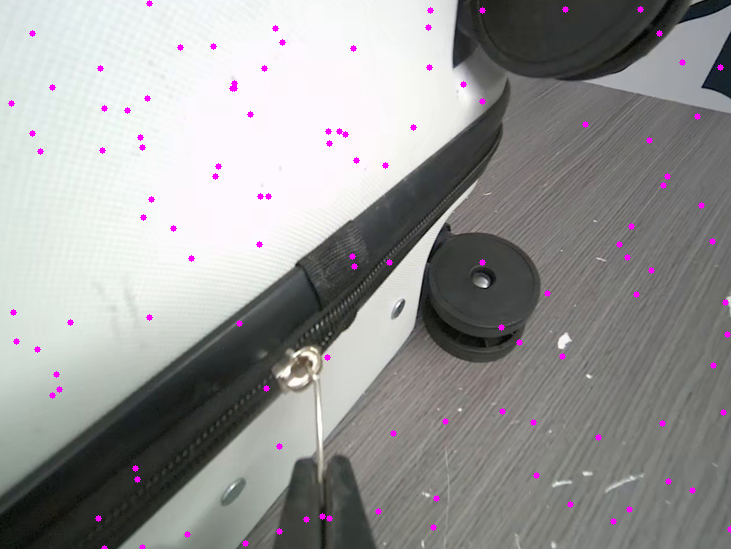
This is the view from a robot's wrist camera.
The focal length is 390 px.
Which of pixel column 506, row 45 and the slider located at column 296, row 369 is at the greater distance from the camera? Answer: Pixel column 506, row 45.
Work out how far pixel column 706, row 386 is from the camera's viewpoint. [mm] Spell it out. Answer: Two hundred thirty millimetres.
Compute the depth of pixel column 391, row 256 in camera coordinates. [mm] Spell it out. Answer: One hundred thirty-three millimetres.
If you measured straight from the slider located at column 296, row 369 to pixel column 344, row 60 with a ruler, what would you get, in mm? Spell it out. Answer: Seventy-seven millimetres.
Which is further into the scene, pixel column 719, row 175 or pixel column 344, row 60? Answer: Pixel column 719, row 175.
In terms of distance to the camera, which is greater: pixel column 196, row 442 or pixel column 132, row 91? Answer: Pixel column 196, row 442.
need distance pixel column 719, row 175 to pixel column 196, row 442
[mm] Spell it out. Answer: Four hundred sixty-one millimetres.
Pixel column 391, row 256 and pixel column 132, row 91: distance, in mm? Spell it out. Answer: Ninety-one millimetres.
